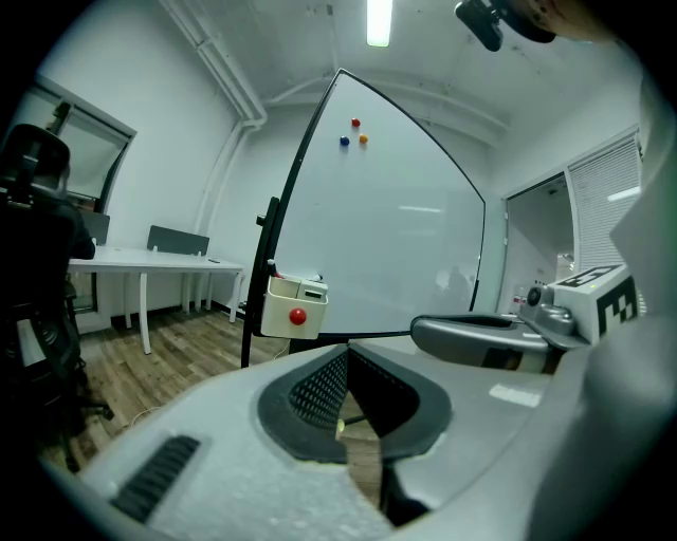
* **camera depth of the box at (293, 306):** 280mm
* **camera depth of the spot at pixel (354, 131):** 394mm
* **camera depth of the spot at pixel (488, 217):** 1576mm
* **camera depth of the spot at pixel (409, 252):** 531mm
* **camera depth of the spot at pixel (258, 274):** 331mm
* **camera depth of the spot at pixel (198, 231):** 1695mm
